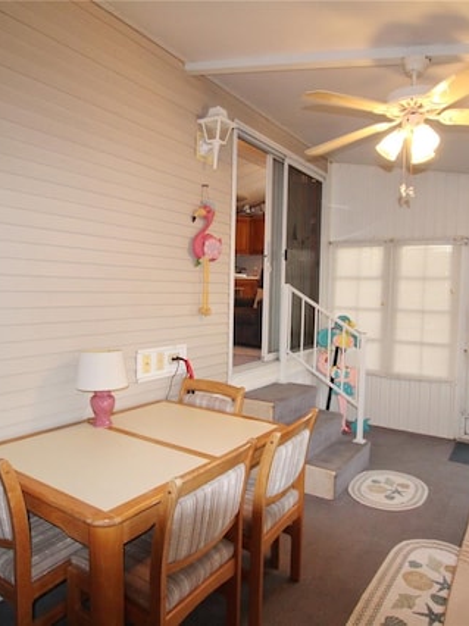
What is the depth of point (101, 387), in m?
1.990
